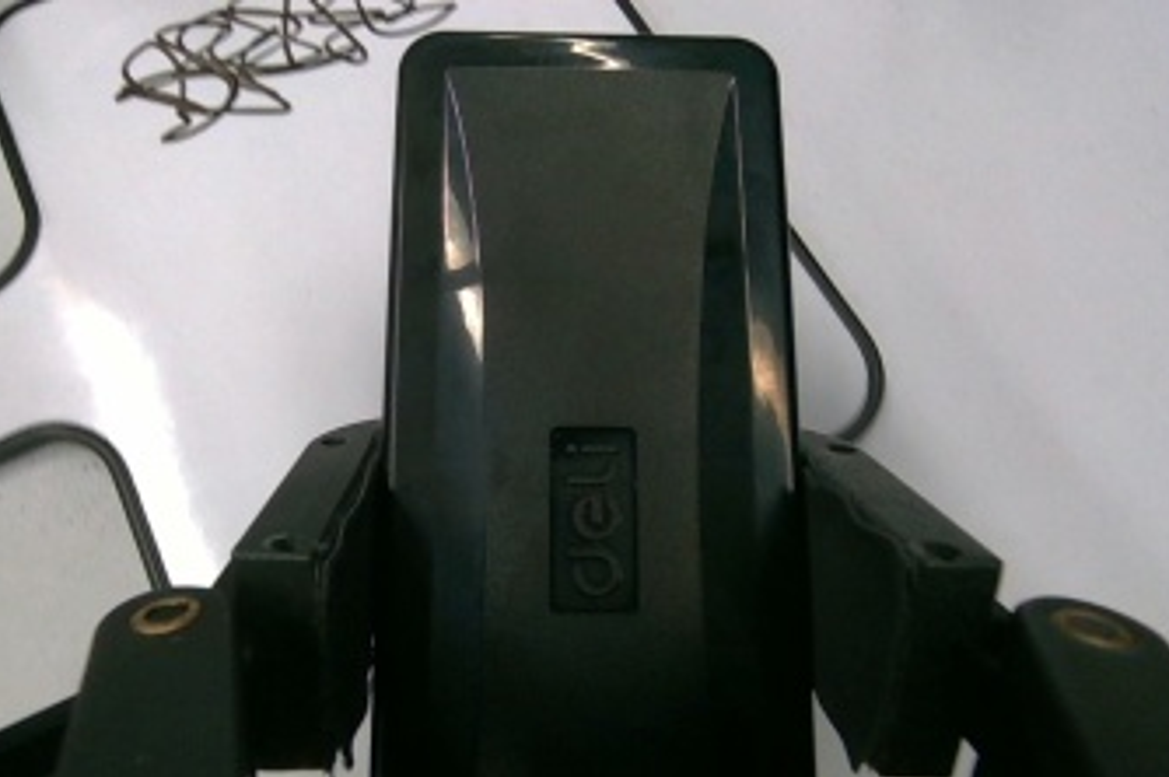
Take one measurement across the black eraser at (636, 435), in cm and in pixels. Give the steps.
Physical size ≈ 4.3 cm
Opposite edges: (386, 435), (792, 435)
Size in the image = 792 - 386 = 406 px
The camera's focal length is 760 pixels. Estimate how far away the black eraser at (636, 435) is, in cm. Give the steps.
Distance = focal length * physical size / size in the image = 760 * 4.3 / 406 = 8.0 cm
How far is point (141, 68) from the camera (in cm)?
20.1
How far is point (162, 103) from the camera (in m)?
0.197
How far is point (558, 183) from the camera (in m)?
0.081
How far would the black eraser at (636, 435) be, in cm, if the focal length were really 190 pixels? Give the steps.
Distance = focal length * physical size / size in the image = 190 * 4.3 / 406 = 2.0 cm
